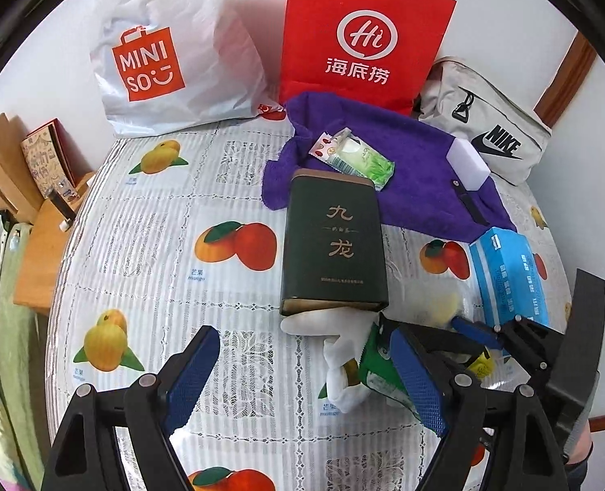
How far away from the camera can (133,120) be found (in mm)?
271

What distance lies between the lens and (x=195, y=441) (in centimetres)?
14.9

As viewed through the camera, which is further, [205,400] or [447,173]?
[447,173]

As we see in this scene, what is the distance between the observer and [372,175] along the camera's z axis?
280mm

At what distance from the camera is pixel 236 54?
9.27 inches

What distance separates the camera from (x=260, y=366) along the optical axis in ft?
0.632

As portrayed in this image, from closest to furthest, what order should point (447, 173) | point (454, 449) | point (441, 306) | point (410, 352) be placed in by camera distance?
point (454, 449) < point (410, 352) < point (441, 306) < point (447, 173)

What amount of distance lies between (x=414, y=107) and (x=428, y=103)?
48mm

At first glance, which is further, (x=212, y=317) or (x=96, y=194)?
(x=96, y=194)

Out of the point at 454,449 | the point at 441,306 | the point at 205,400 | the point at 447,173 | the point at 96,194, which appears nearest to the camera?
the point at 454,449

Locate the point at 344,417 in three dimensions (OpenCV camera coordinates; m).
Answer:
(0.037, 0.149, 0.177)

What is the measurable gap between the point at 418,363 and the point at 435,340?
132 mm

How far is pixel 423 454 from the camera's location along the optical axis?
15.9 centimetres

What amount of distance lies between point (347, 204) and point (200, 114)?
23.9 cm

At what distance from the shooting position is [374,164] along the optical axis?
28.5 cm

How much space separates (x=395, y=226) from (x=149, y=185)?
306mm

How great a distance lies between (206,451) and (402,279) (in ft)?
0.839

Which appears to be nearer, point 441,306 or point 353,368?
point 353,368

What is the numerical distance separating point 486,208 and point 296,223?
33.5 cm

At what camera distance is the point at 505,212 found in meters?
0.292

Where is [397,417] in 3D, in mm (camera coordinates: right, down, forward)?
(90, 159, 179)

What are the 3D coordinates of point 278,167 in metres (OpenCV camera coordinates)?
(-0.023, -0.076, 0.233)

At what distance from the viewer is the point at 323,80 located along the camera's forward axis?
12.89 inches
